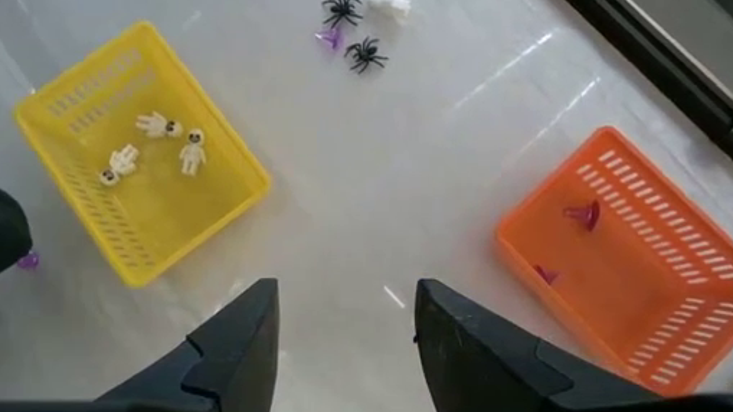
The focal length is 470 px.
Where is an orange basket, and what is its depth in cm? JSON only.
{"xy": [644, 278], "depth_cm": 34.7}
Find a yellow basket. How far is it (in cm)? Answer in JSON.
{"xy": [151, 216], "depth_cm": 35.1}
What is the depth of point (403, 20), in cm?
38.2
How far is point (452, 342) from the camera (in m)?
0.09
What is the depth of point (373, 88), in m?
0.37
